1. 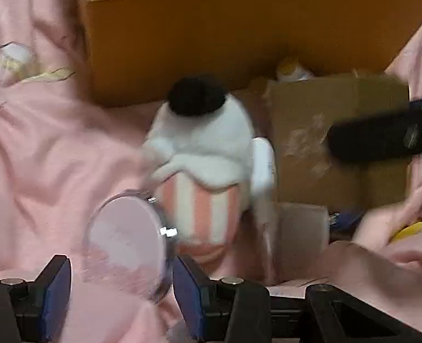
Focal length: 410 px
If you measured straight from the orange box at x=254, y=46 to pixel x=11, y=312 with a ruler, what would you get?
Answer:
264 mm.
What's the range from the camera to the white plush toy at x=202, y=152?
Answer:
236 mm.
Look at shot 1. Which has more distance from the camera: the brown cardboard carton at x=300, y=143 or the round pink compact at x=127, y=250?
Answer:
The round pink compact.
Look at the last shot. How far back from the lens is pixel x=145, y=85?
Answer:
302 mm.
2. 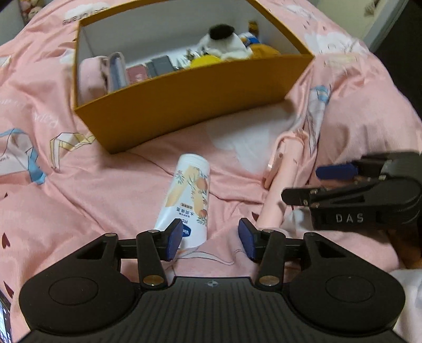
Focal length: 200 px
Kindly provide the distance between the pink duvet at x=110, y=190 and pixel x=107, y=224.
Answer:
43 mm.
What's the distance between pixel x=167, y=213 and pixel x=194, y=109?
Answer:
133 mm.
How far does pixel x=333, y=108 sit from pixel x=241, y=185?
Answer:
184 mm.
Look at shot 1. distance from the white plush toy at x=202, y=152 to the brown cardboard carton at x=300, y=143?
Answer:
81 mm.
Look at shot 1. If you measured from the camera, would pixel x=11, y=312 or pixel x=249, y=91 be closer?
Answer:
Pixel x=11, y=312.
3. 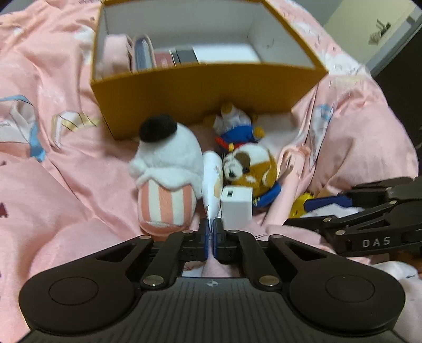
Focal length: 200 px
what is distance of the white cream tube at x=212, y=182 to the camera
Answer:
207 mm.
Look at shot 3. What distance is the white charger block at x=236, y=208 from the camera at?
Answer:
202 mm.
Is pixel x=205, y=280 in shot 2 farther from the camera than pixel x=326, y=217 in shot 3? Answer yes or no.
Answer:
No.
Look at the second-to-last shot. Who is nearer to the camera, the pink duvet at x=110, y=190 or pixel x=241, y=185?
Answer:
The pink duvet at x=110, y=190.
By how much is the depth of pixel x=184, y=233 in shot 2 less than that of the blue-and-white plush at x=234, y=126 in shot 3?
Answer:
47 mm.
